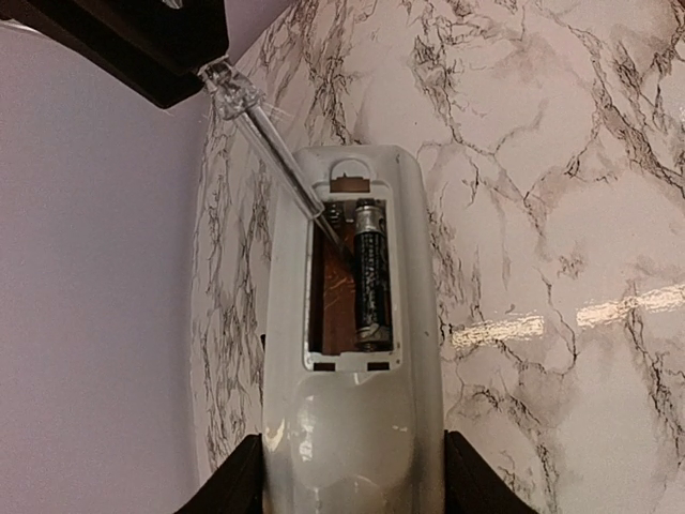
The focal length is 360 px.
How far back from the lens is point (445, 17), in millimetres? The depth is 272 mm.
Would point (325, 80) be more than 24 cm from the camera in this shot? yes
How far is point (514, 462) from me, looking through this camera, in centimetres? 18.4 cm.
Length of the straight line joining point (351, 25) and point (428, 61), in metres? 0.159 m
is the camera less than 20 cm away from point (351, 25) no
